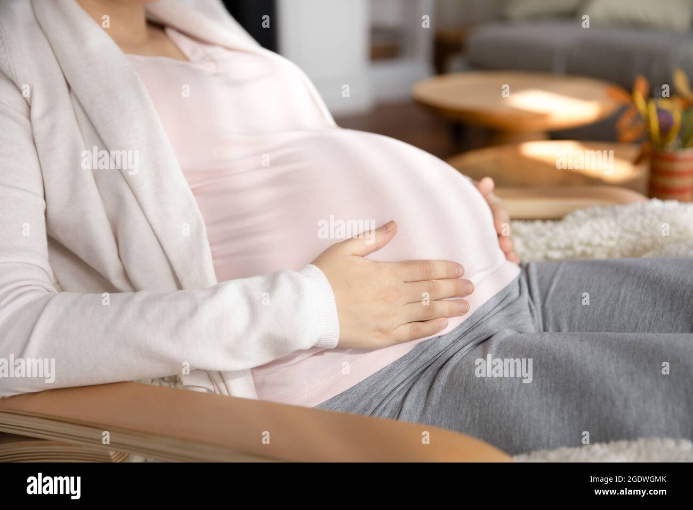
Operator: Give me the range from the camera to the wooden chair armrest @ (562,200).
(A) 43.5 centimetres
(B) 95.0 centimetres
(C) 140.4 centimetres
(D) 64.3 centimetres
Robot: C
Operator: How long is the white sleeve cuff @ (324,307)?
(A) 18.5 centimetres
(B) 8.7 centimetres
Robot: B
Operator: How far off is the white sleeve cuff @ (324,307) from the pink maternity top @ (309,192)?
(A) 10.6 centimetres
(B) 31.6 centimetres
(C) 18.3 centimetres
(D) 54.5 centimetres
Robot: C
